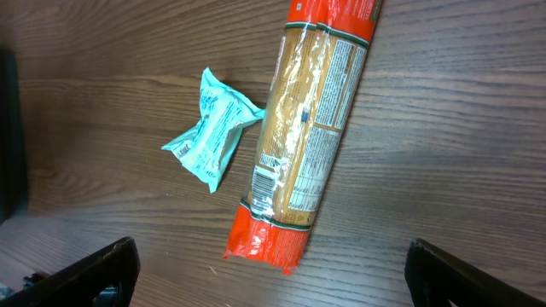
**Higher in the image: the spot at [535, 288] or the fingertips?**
the fingertips

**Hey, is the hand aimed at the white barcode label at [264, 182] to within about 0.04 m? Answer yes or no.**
no

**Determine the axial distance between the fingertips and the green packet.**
0.213 m

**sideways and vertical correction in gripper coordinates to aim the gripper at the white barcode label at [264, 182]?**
0.006 m to the left; 0.064 m down

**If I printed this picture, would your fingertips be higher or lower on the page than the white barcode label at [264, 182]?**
lower

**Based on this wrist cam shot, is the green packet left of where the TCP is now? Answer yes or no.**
yes

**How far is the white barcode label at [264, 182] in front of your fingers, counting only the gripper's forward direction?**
0.155 m

